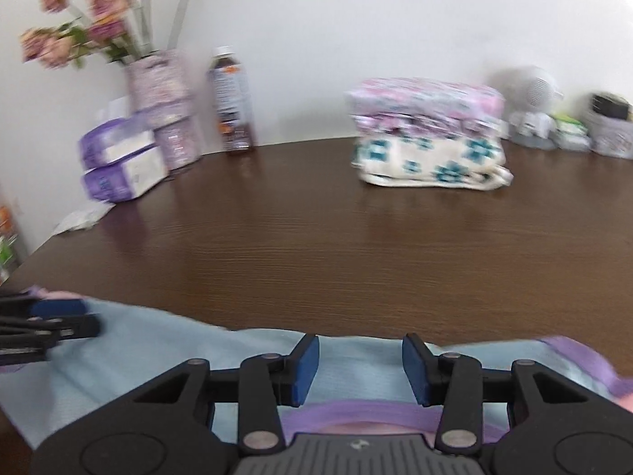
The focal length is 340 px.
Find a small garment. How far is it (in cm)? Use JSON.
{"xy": [385, 160], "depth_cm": 36.5}
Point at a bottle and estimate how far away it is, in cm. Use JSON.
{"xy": [226, 74], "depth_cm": 50.0}
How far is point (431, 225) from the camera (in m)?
0.301
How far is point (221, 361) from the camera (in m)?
0.177
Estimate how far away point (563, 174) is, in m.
0.376
